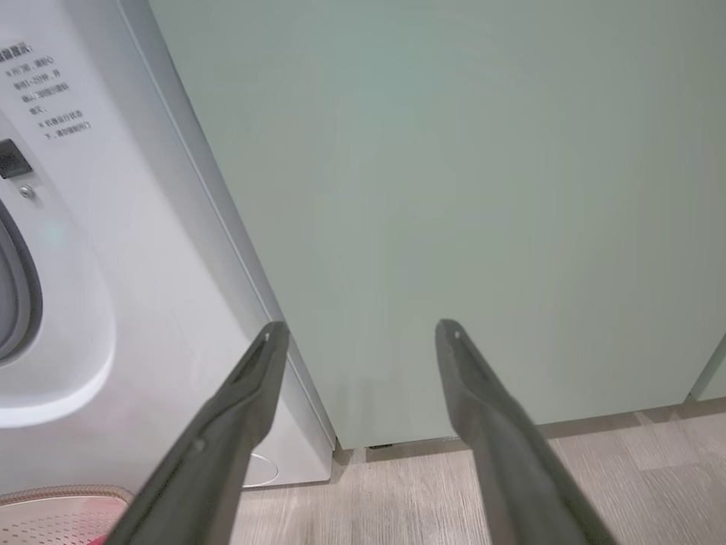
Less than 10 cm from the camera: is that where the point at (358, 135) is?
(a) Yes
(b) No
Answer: (b)
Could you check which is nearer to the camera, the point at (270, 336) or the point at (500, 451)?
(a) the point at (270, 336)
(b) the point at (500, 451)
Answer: (b)
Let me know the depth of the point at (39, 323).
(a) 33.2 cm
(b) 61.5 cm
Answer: (a)
